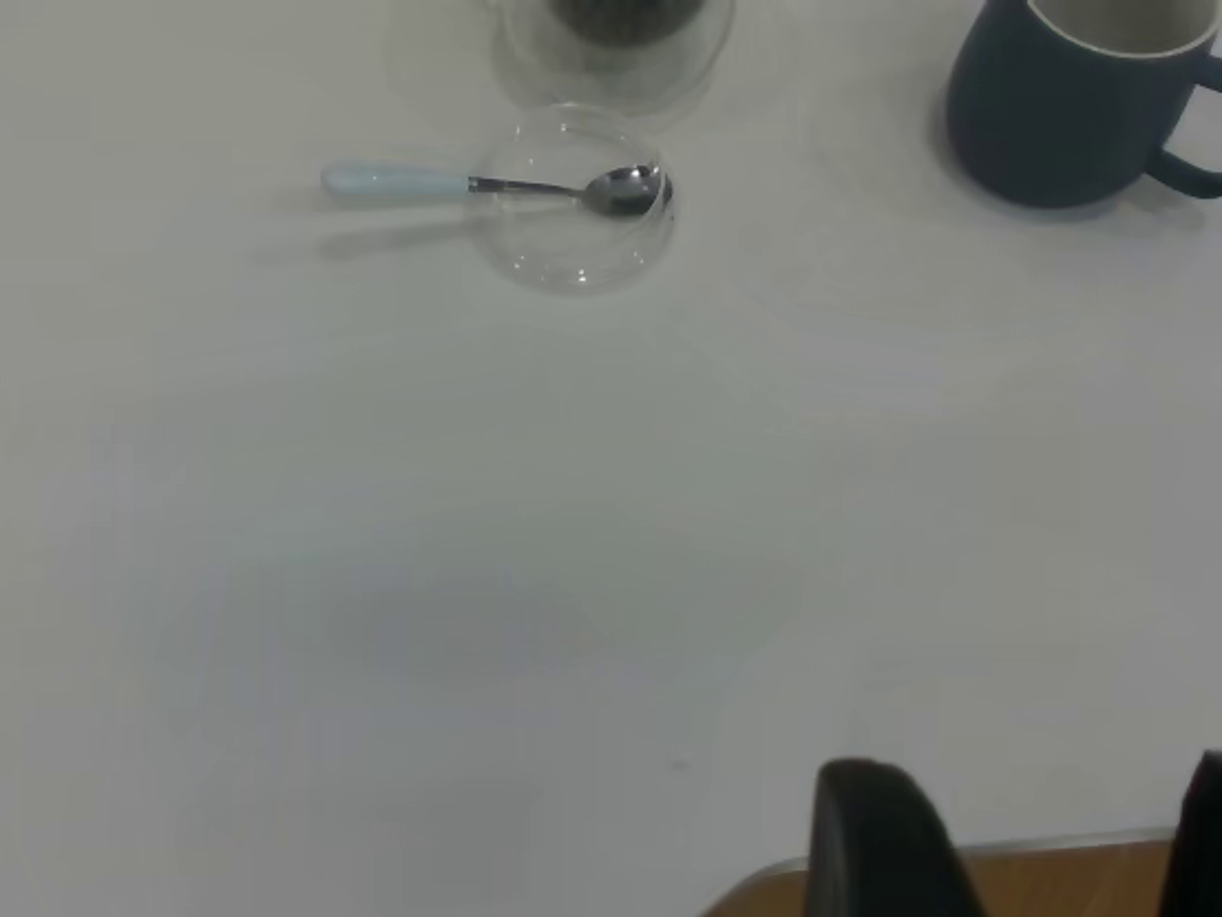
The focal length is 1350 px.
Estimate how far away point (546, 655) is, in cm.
49.6
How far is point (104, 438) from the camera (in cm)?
52.9
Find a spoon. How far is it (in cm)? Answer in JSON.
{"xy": [626, 193], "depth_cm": 57.7}
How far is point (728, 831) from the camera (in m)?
0.472
